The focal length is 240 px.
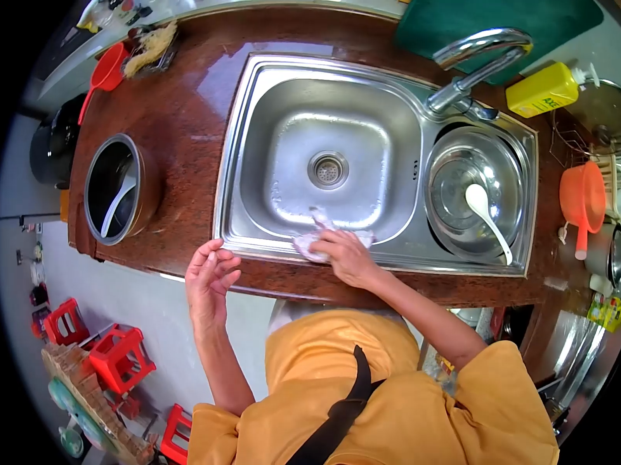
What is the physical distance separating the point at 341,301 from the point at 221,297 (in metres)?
0.236

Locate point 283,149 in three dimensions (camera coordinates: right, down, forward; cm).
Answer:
(-7.8, -22.5, 62.4)

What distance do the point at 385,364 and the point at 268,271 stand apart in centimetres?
26.1

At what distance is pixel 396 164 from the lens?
22.49 inches

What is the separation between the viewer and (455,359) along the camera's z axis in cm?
27.3

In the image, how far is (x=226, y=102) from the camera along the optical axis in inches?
16.42

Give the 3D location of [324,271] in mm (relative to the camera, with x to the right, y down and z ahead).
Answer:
(26, 73, 441)

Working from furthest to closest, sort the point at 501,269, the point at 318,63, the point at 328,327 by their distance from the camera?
the point at 501,269, the point at 318,63, the point at 328,327

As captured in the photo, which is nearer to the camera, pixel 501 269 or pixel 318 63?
pixel 318 63

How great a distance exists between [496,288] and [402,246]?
0.275 metres

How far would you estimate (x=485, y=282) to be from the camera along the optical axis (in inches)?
17.01

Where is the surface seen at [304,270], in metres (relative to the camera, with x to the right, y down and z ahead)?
(-0.012, 0.070, 0.440)

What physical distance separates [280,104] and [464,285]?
60.6 cm

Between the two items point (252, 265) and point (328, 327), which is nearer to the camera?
point (328, 327)

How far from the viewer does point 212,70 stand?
0.411 meters

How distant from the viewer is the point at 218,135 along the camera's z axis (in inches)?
16.53

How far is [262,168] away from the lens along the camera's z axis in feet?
1.954

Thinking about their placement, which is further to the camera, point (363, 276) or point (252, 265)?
point (252, 265)

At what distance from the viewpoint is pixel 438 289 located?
1.418ft

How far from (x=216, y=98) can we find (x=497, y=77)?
25.24 inches

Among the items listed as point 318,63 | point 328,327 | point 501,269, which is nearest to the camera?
point 328,327

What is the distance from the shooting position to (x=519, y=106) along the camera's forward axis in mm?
345

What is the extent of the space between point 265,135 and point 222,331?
0.473 metres
